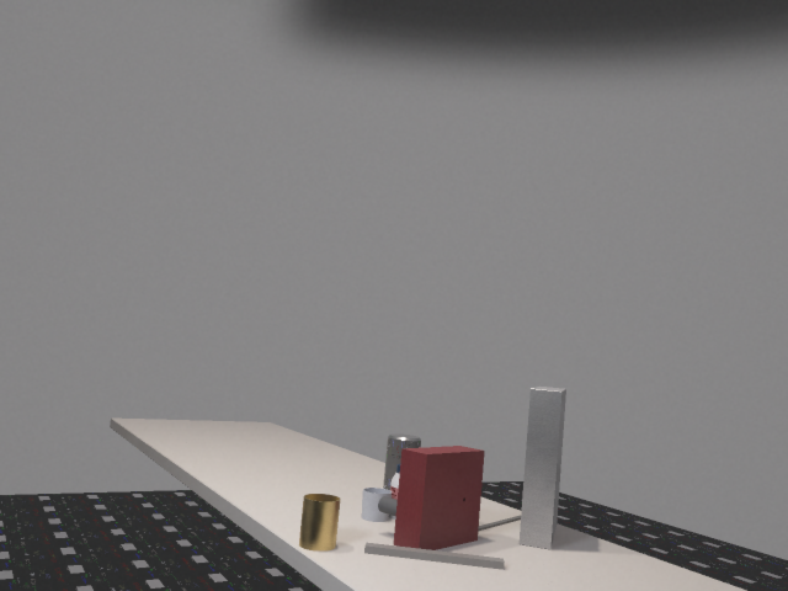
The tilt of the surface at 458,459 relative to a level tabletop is 90°.
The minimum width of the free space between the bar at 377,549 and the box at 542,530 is 13.0 cm.
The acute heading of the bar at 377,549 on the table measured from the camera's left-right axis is 4°.
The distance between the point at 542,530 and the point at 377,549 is 28.1 cm.
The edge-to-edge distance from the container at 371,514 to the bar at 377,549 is 16.4 cm.
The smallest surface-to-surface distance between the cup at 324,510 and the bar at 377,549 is 4.2 cm.
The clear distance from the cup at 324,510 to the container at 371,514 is 15.4 cm.
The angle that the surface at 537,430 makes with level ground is 90°.
